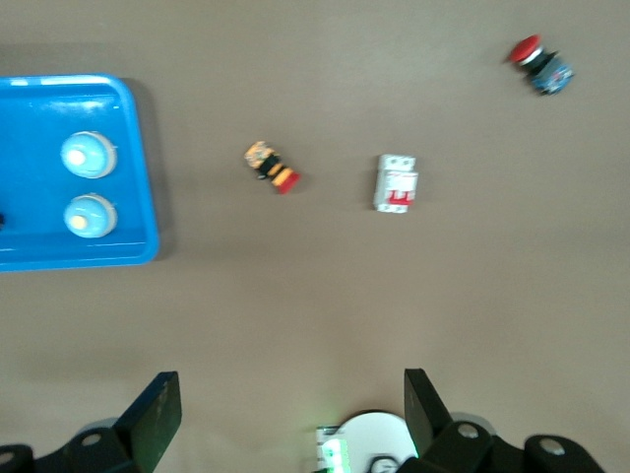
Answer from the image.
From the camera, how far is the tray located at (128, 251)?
57.0 cm

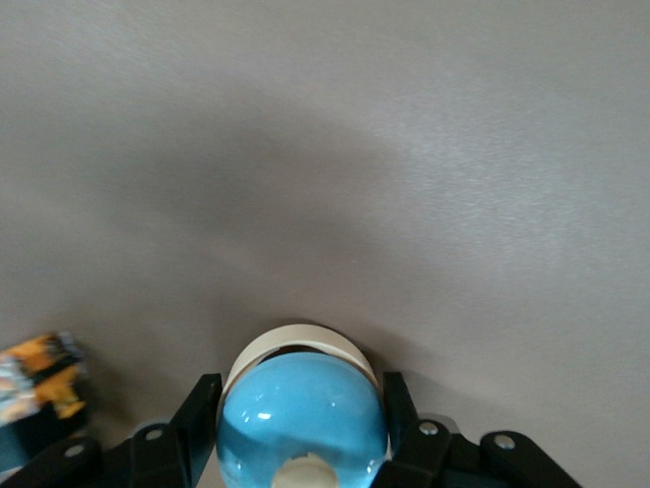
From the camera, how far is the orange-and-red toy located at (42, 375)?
14.2 cm

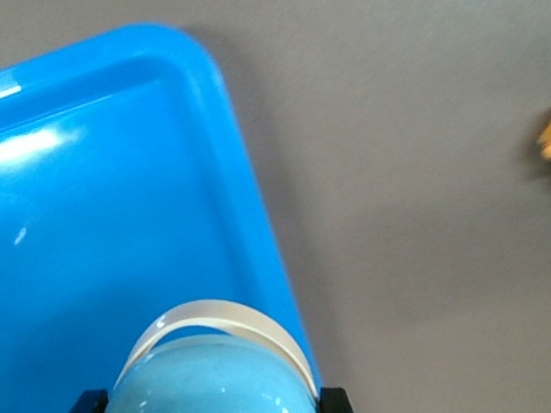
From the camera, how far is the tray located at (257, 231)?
25.2 cm

